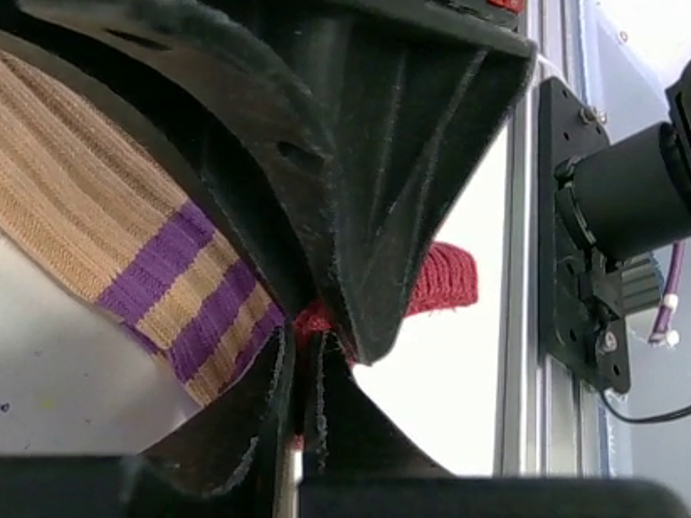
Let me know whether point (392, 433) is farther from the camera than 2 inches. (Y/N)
Y
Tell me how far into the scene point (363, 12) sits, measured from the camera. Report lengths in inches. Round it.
3
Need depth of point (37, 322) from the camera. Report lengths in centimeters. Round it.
16
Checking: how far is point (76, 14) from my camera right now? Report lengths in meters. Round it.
0.06
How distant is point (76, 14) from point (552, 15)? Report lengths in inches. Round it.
19
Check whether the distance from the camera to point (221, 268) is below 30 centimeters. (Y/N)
Y
